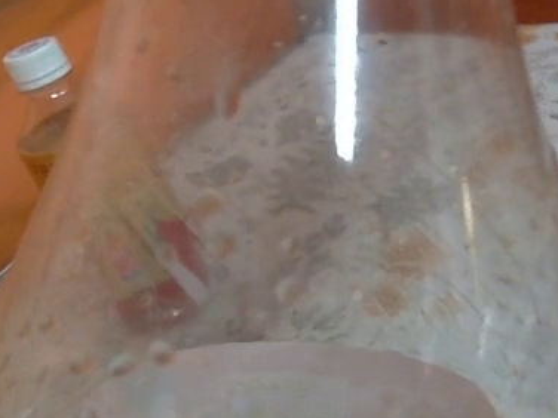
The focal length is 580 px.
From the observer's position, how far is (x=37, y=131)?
1.031ft

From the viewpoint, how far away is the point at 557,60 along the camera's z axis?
1.722 ft

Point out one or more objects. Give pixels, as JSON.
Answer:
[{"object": "clear bottle", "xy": [325, 273]}]

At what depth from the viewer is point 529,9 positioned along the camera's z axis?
0.634 meters

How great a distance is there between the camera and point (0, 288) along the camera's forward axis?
47.3 cm
